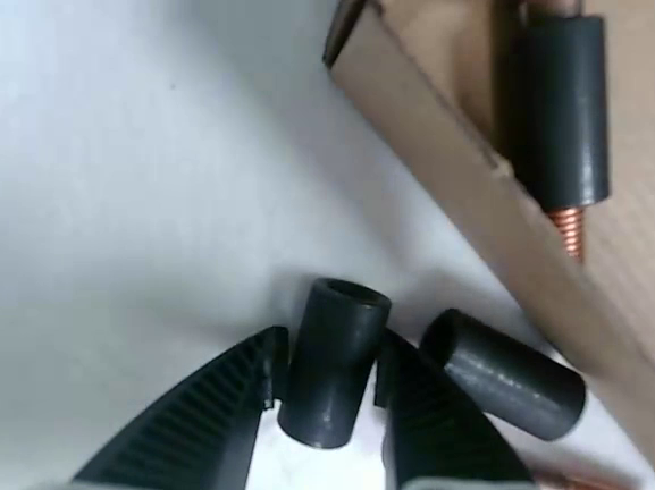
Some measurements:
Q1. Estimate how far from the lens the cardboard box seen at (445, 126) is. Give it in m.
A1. 0.105 m

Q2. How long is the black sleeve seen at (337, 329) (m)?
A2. 0.044 m

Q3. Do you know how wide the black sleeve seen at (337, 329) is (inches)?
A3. 0.8 in

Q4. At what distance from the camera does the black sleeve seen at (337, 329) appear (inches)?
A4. 4.8 in

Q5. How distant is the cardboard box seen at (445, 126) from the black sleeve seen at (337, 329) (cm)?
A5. 5.1 cm

